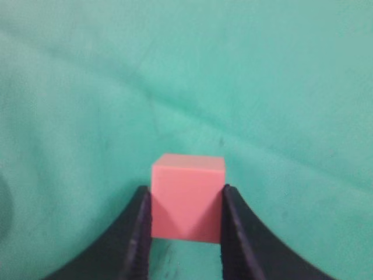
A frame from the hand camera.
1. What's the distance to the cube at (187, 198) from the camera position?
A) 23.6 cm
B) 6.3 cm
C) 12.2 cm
C
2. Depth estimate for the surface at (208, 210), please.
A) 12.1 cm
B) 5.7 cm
A
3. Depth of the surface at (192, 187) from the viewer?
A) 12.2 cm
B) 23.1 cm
A
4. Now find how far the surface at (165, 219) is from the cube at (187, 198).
1.3 cm
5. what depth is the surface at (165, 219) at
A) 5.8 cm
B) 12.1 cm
B
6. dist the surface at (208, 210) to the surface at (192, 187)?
1.2 cm
